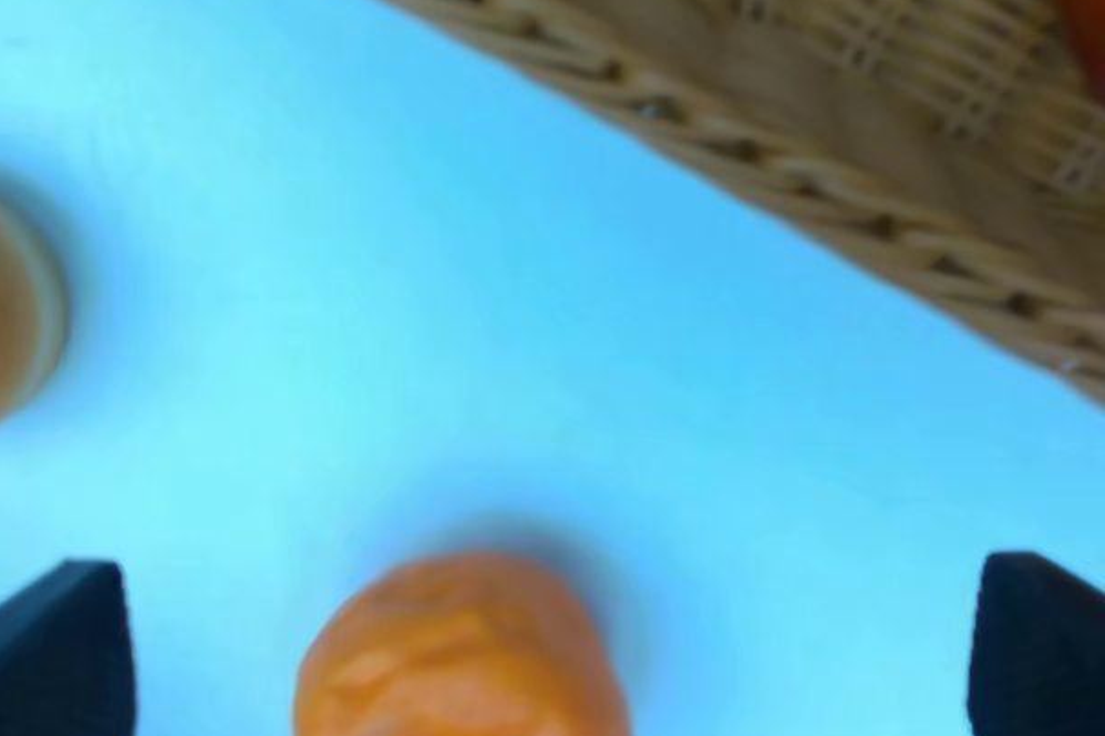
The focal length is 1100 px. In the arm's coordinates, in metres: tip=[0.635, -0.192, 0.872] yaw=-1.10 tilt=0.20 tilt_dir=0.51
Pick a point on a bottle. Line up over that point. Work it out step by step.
Bottle: at (0, 288)
Where the gripper would land: (545, 352)
Gap right in the picture ≈ -0.113 m
Gap up in the picture ≈ 0.020 m
Picture right, in the arm's axes = (cos(yaw), sin(yaw)) = (cos(-1.10), sin(-1.10)) = (0.454, -0.891)
Picture up, in the arm's axes = (-sin(yaw), cos(yaw)) = (0.891, 0.454)
Move = gap right * picture right + gap up * picture up = -0.113 * (0.454, -0.891) + 0.020 * (0.891, 0.454) = (-0.033, 0.110) m
Target = tip + move = (0.635, -0.192) + (-0.033, 0.110) = (0.602, -0.082) m
Length of the move = sqrt((-0.033)^2 + 0.110^2) = 0.115 m
Lined up before moving (within 0.02 m)? 0.115 >= 0.02, so no
